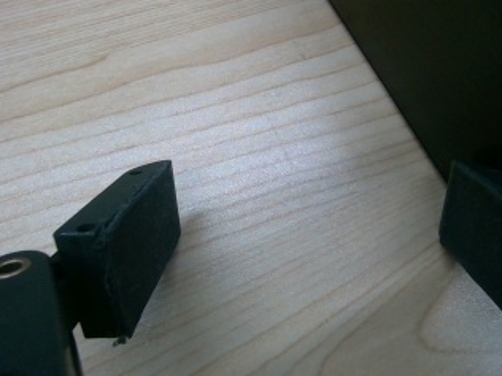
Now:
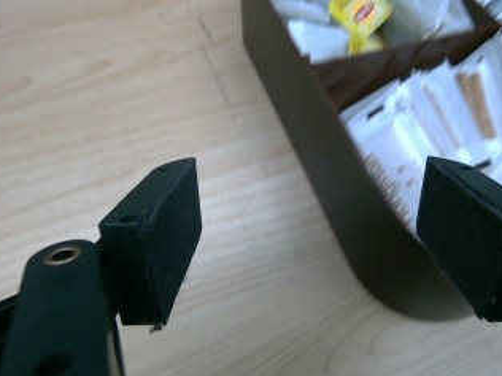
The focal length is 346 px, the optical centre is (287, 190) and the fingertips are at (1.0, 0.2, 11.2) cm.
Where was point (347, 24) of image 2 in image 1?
out of view
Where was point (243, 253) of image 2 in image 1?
[276, 163]
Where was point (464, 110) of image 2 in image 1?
out of view
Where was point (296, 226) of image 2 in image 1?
[353, 124]
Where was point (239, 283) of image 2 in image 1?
[272, 206]
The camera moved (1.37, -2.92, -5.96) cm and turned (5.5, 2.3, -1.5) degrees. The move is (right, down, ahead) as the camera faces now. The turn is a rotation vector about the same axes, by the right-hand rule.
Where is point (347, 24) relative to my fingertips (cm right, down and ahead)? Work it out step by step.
Match in image 1: out of view, so can't triangulate
Depth by eye ≈ 20.5 cm
Right of the camera = (x − centre x) × depth ÷ focal length = (347 − 287) × 20.5 ÷ 346 = 3.6 cm
Down from the camera = (y − centre y) × depth ÷ focal length = (24 − 190) × 20.5 ÷ 346 = -9.8 cm
From the fingertips = (right, down, depth) − fingertips = (3.6, -9.8, 20.5) − (1.0, 0.2, 11.2) = (2.6, -10.0, 9.3) cm
Between the fingers? no
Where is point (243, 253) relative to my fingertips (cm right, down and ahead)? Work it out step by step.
Match in image 1: (276, 163)
Lens distortion: small
Corrected for the turn = (276, 163) rotated by (-5.5, -2.3, 1.5) degrees = (262, 196)
Shift in y = 196 − 253 = -57 px
Pixels from centre = 196 − 190 = 6 px
Depth = (focal length × move down − pixels from centre × move ahead) ÷ shift = (346 × (-2.92) − 6 × (-5.96)) ÷ (-57) = (-1010.32 − (-35.76)) ÷ (-57) = -974.56 ÷ (-57) = 17.1 cm
Right of the camera = (x − centre x) × depth ÷ focal length = (243 − 287) × 17.1 ÷ 346 = -2.2 cm
Down from the camera = (y − centre y) × depth ÷ focal length = (253 − 190) × 17.1 ÷ 346 = 3.1 cm
From the fingertips = (right, down, depth) − fingertips = (-2.2, 3.1, 17.1) − (1.0, 0.2, 11.2) = (-3.2, 2.9, 5.9) cm
Between the fingers? no
